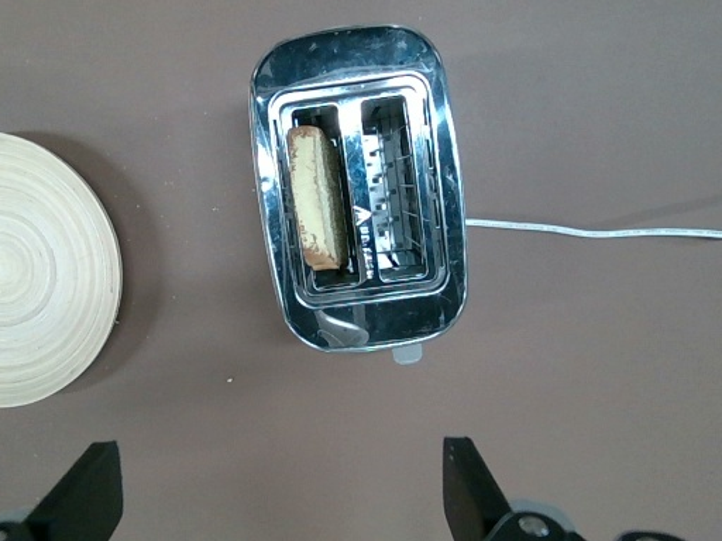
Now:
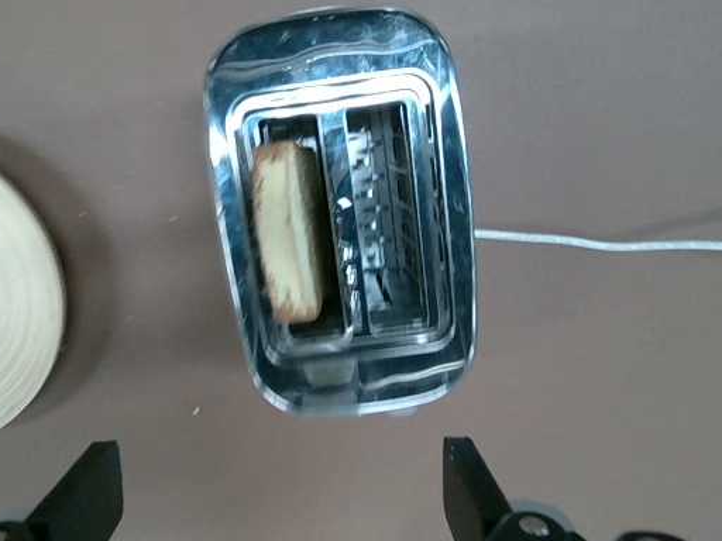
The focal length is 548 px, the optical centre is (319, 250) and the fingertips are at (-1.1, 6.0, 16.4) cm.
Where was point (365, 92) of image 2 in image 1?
[375, 89]
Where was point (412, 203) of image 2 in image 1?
[413, 179]
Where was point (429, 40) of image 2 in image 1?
[424, 48]
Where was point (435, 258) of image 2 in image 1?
[431, 220]
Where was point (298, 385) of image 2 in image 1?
[321, 324]
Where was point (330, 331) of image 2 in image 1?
[348, 284]
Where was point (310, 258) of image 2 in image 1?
[331, 221]
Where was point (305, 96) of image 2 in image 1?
[328, 92]
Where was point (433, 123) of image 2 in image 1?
[428, 112]
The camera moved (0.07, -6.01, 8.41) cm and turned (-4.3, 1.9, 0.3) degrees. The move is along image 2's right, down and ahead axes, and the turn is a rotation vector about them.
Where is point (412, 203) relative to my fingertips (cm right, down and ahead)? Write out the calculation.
Same point in image 1: (413, 179)
Lens distortion: small
Without the rotation = (413, 179) rotated by (4.3, -1.9, -0.3) degrees = (395, 137)
Disparity in y = 137 - 203 = -66 px
Pixels from centre = 137 - 250 = -113 px
Depth = (focal length * move down - pixels from centre * move ahead) / disparity = (548 * (-6.01) - (-113) * 8.41) / (-66) = (-3293.48 - (-950.33)) / (-66) = -2343.15 / (-66) = 35.5 cm
Right of the camera = (x - centre x) * depth / focal length = (412 - 319) * 35.5 / 548 = 6.0 cm
Down from the camera = (y - centre y) * depth / focal length = (203 - 250) * 35.5 / 548 = -3.0 cm
Offset = (right, down, depth) - fingertips = (6.0, -3.0, 35.5) - (-1.1, 6.0, 16.4) = (7.1, -9.0, 19.1) cm
Between the fingers? no
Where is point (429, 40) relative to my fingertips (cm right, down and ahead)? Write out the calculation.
Same point in image 1: (424, 48)
Lens distortion: small
Without the rotation = (424, 48) rotated by (4.3, -1.9, -0.3) degrees = (407, 1)
Disparity in y = 1 - 40 = -39 px
Pixels from centre = 1 - 250 = -249 px
Depth = (focal length * move down - pixels from centre * move ahead) / disparity = (548 * (-6.01) - (-249) * 8.41) / (-39) = (-3293.48 - (-2094.09)) / (-39) = -1199.39 / (-39) = 30.8 cm
Right of the camera = (x - centre x) * depth / focal length = (429 - 319) * 30.8 / 548 = 6.2 cm
Down from the camera = (y - centre y) * depth / focal length = (40 - 250) * 30.8 / 548 = -11.8 cm
Offset = (right, down, depth) - fingertips = (6.2, -11.8, 30.8) - (-1.1, 6.0, 16.4) = (7.3, -17.8, 14.4) cm
Between the fingers? no
